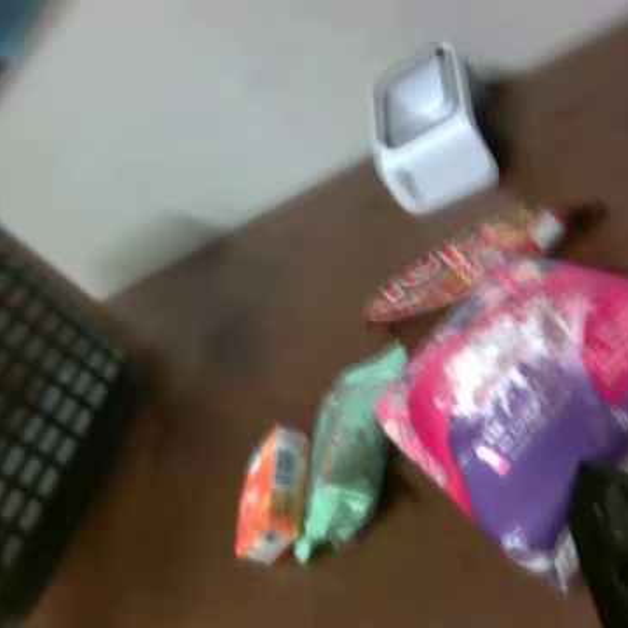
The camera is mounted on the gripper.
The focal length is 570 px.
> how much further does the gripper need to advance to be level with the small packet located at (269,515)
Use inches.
7.3 in
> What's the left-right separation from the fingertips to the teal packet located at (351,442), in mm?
Right 45 mm
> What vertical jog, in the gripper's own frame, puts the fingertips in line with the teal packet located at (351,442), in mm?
Down 132 mm
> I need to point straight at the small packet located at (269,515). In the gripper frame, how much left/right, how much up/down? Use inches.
Left 0.1 in / down 7.1 in
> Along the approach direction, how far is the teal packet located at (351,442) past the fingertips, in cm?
19.3 cm
